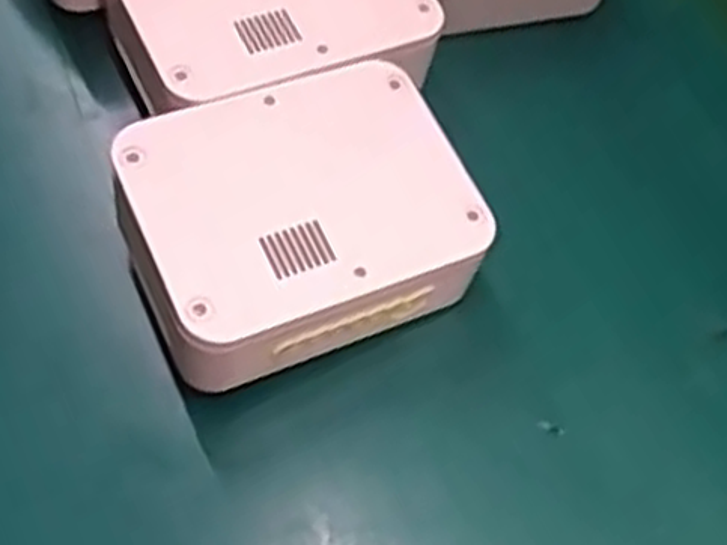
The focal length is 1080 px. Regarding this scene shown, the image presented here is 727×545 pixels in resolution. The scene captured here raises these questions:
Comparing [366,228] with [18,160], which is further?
[18,160]

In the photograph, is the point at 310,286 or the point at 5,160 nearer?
the point at 310,286

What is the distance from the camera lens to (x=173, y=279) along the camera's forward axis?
1.259 feet

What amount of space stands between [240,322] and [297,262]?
34mm

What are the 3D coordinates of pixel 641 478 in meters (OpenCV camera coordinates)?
(0.106, 0.078, 0.422)

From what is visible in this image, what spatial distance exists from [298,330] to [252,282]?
0.96 inches

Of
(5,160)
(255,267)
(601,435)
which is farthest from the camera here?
(5,160)

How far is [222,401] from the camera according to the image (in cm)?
41.9

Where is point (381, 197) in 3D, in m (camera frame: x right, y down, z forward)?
(0.007, -0.029, 0.412)

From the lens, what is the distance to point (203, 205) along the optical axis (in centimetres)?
40.0

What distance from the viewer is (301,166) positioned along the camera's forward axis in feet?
1.349

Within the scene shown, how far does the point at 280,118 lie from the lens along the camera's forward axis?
1.386 feet

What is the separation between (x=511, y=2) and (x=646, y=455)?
0.205m

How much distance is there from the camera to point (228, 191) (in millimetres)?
400

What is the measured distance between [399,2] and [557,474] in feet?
0.671

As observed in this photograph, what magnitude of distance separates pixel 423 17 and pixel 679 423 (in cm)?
19.8

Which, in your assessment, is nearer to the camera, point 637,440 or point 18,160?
point 637,440

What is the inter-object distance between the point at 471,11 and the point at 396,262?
0.145 metres

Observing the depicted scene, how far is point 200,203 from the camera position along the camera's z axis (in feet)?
1.314

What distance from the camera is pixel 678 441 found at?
1.411 feet

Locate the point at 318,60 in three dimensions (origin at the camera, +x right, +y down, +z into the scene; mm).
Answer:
(-19, -87, 439)

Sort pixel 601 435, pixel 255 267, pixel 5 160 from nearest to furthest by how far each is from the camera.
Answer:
pixel 255 267 → pixel 601 435 → pixel 5 160

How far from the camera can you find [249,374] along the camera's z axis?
40.9 centimetres
